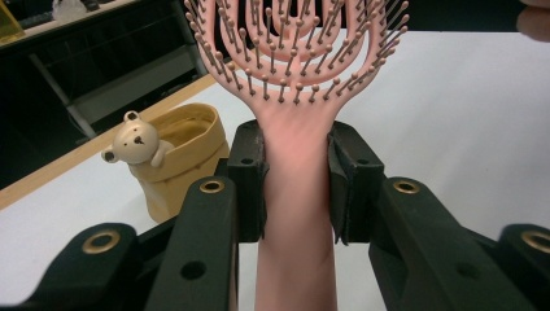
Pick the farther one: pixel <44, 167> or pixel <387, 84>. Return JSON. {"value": "pixel <44, 167>"}
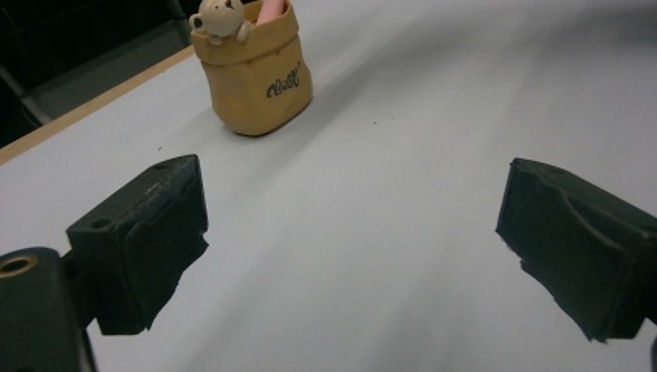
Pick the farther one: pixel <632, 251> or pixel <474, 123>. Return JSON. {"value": "pixel <474, 123>"}
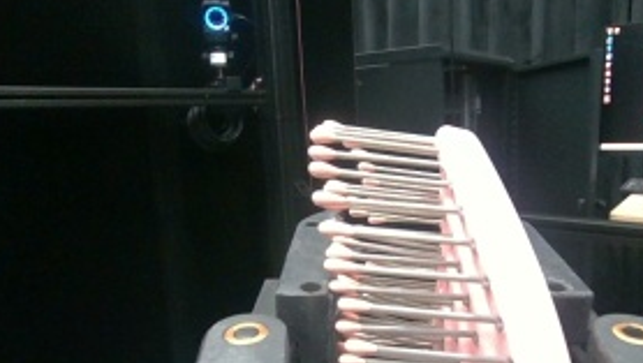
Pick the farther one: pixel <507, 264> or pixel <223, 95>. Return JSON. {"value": "pixel <223, 95>"}
